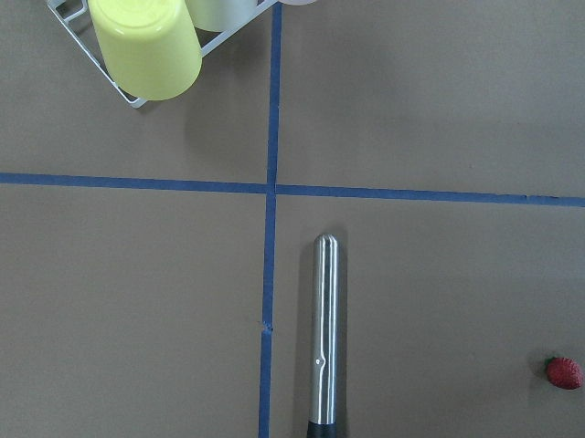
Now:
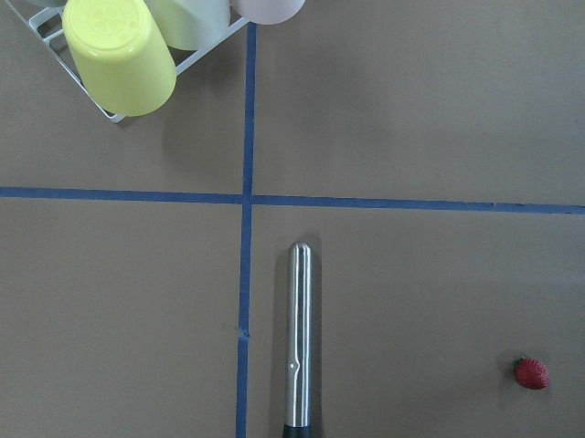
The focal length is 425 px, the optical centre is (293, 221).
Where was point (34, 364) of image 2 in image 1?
[53, 356]
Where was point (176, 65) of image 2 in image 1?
[202, 46]
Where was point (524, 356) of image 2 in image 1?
[556, 355]
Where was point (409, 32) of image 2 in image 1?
[441, 15]
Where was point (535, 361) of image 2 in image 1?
[568, 360]
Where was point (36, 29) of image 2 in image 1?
[54, 10]
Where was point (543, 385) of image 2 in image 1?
[577, 385]
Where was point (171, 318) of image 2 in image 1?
[193, 311]
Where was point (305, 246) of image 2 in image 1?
[332, 238]
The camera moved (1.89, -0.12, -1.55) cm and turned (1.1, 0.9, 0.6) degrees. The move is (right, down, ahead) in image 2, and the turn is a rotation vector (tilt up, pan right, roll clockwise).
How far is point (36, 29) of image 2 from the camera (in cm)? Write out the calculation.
In image 1: (54, 10)
Lens distortion: small
With the camera's turn undone = (54, 10) rotated by (-1.1, -0.9, -0.6) degrees = (45, 21)
Disparity in x = 45 − 36 = 9 px, too small to triangulate
Estimated depth ≈ 42.0 cm
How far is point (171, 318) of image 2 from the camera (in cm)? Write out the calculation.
In image 1: (193, 311)
Lens distortion: small
With the camera's turn undone = (193, 311) rotated by (-1.1, -0.9, -0.6) degrees = (186, 321)
Disparity in x = 186 − 171 = 15 px
Pixels from centre = 186 − 293 = -107 px
Depth = (focal length × move right − pixels from centre × move ahead) / disparity = (425 × 1.89 − (-107) × (-1.55)) / 15 = (803.25 − 165.85) / 15 = 637.4 / 15 = 42.5 cm
